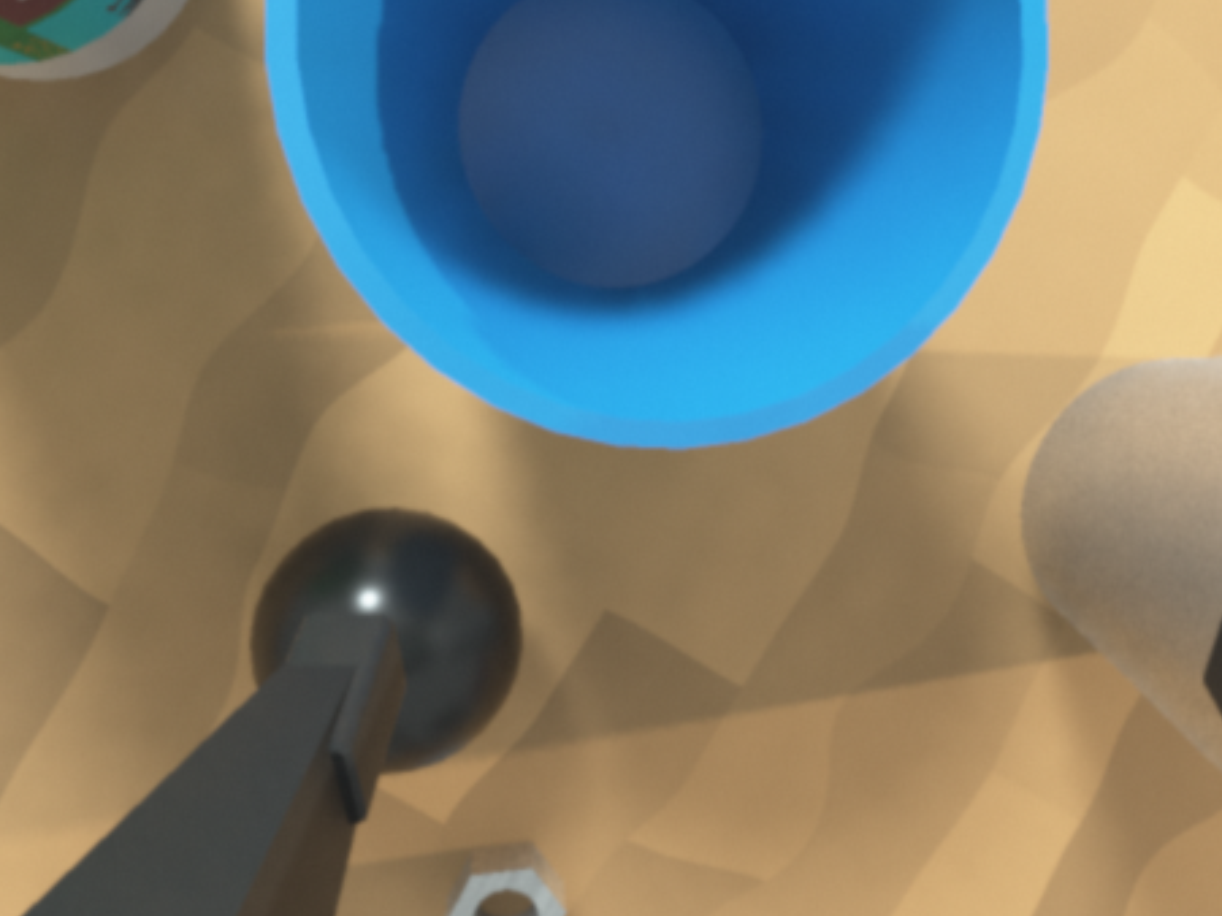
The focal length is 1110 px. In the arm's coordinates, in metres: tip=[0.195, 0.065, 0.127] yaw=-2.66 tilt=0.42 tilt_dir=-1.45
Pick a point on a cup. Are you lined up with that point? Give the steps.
Cup: at (657, 98)
Where the gripper would land: (657, 447)
Error right in the picture ≈ 0.000 m
Error up in the picture ≈ 0.060 m
Picture right, in the arm's axes = (cos(yaw), sin(yaw)) = (cos(-2.66), sin(-2.66)) = (-0.886, -0.463)
Picture up, in the arm's axes = (-sin(yaw), cos(yaw)) = (0.463, -0.886)
Move = error right · picture right + error up · picture up = 0.000 · (-0.886, -0.463) + 0.060 · (0.463, -0.886) = (0.028, -0.053) m
Target = tip + move = (0.195, 0.065) + (0.028, -0.053) = (0.223, 0.012) m
Length of the move = √(0.028² + (-0.053)²) = 0.060 m
Lined up (within 0.02 m)? 0.060 ≥ 0.02, so no
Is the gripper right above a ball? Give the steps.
Ball: at (429, 608)
Where the gripper would land: (657, 447)
Error right in the picture ≈ -0.039 m
Error up in the picture ≈ -0.017 m
Picture right, in the arm's axes = (cos(yaw), sin(yaw)) = (cos(-2.66), sin(-2.66)) = (-0.886, -0.463)
Picture up, in the arm's axes = (-sin(yaw), cos(yaw)) = (0.463, -0.886)
Move = error right · picture right + error up · picture up = -0.039 · (-0.886, -0.463) + (-0.017) · (0.463, -0.886) = (0.027, 0.033) m
Target = tip + move = (0.195, 0.065) + (0.027, 0.033) = (0.222, 0.098) m
Length of the move = √(0.027² + 0.033²) = 0.043 m
Lined up (within 0.02 m)? 0.043 ≥ 0.02, so no
